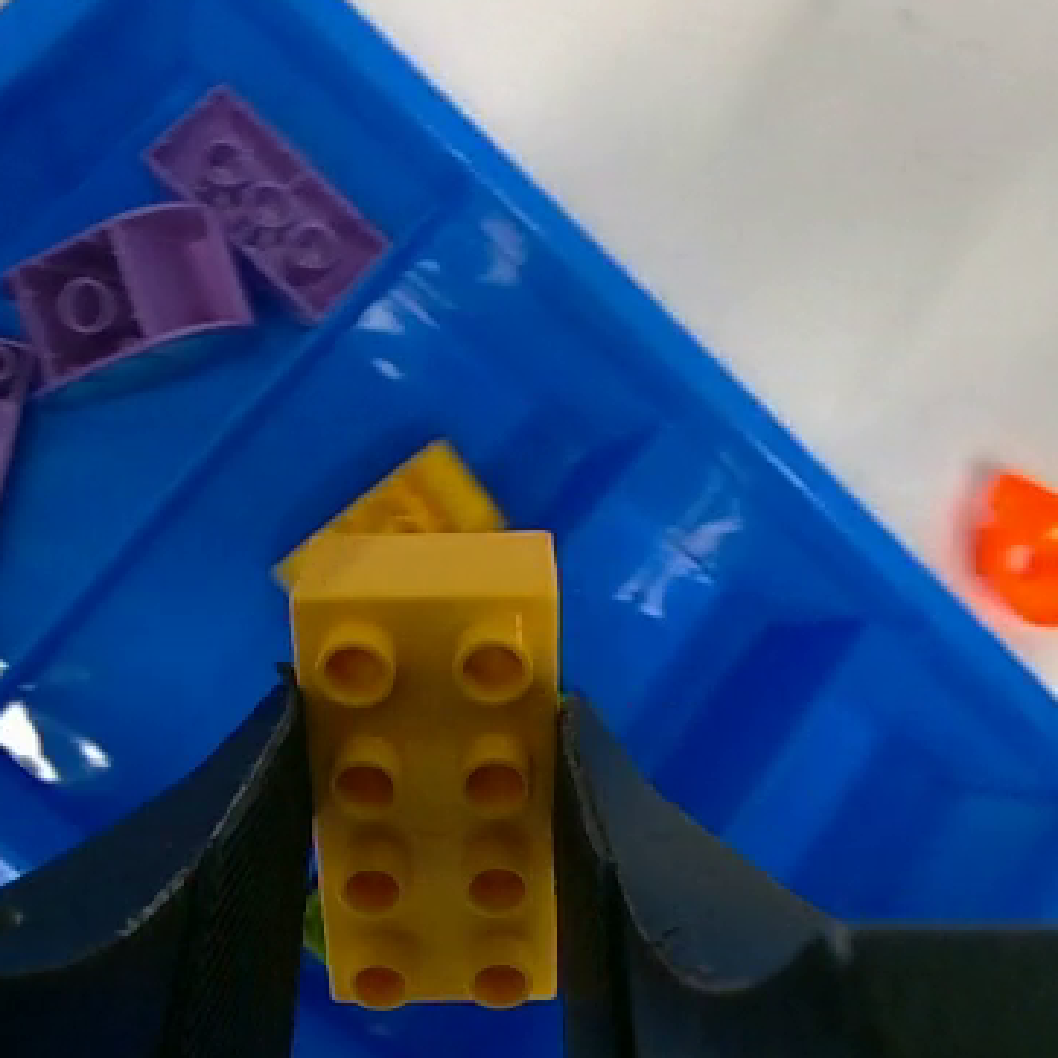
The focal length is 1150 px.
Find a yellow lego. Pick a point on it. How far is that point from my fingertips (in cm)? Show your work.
Where the fingertips would meet: pixel (437, 711), depth ≈ 14.9 cm
Yellow lego: pixel (424, 633), depth ≈ 13.5 cm
Forward = object depth - fingertip depth = 13.5 - 14.9 = -1.4 cm
Right of the fingertips ≈ -0.1 cm
Down from the fingertips ≈ -1.1 cm
Straight-line distance = √(forward² + right² + down²) = √((-1.4)² + (-0.1)² + (-1.1)²) = 1.8 cm
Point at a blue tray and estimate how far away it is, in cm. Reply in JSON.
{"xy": [808, 692], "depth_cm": 32.1}
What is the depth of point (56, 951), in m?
0.068
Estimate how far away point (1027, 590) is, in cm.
39.5
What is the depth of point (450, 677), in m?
0.137
